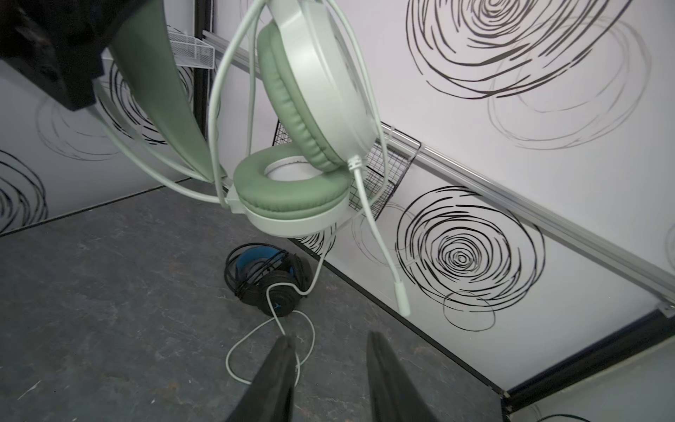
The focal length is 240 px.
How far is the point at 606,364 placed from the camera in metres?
0.48

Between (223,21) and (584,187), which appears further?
(223,21)

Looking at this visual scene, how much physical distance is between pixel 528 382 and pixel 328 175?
30.90 inches

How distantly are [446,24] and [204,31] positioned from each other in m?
0.63

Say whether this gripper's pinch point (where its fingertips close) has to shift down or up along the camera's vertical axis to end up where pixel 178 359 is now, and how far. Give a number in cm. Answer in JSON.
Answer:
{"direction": "down", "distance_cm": 21.0}

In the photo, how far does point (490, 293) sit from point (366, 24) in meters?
0.65

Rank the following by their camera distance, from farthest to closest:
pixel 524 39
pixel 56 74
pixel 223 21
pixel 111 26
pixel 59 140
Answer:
1. pixel 223 21
2. pixel 59 140
3. pixel 524 39
4. pixel 111 26
5. pixel 56 74

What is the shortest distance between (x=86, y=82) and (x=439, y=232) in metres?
0.63

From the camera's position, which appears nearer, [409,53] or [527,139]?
[527,139]

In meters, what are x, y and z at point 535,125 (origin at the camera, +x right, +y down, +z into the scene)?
(0.378, -0.145, 0.433)

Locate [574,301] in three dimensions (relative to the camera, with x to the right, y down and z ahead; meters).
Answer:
(0.520, 0.182, 0.501)

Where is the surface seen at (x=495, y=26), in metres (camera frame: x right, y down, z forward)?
(0.289, -0.300, 0.411)

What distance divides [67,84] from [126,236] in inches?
23.33

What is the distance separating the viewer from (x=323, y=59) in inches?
5.25

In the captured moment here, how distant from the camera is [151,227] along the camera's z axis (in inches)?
24.75

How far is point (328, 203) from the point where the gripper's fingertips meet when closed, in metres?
0.11

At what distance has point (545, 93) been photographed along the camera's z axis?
0.41 m

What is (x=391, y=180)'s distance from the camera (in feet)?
1.85

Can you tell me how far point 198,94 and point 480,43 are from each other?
0.78m

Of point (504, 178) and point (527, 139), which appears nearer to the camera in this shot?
point (527, 139)

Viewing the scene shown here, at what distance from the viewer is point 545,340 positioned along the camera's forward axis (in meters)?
0.55

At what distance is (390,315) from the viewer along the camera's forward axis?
68.2 centimetres

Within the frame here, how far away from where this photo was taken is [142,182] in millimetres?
753

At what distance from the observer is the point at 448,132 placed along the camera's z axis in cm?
50.0

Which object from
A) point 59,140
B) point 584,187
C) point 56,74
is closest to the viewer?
point 56,74

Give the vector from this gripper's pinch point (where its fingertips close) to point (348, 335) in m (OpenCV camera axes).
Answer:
(0.047, 0.244, 0.496)

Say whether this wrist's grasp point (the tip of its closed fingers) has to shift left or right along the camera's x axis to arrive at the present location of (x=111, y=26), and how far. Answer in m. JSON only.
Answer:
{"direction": "left", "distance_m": 0.145}
